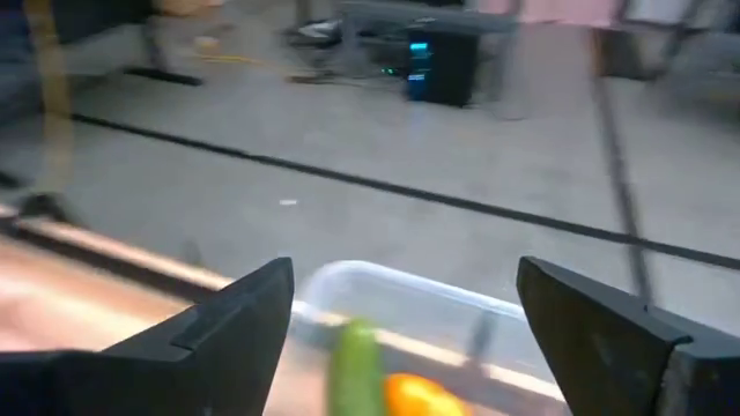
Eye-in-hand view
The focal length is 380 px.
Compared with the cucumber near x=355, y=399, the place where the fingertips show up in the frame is higher.
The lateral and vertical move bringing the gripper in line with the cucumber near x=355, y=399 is 2.6 centimeters to the left and 16.1 centimeters down.
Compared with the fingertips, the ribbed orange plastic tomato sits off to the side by 2.2 centimeters to the right.
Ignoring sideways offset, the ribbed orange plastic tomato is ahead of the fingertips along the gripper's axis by 12.8 centimeters.
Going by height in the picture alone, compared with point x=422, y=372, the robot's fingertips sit higher.
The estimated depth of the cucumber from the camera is 26.2 centimeters.
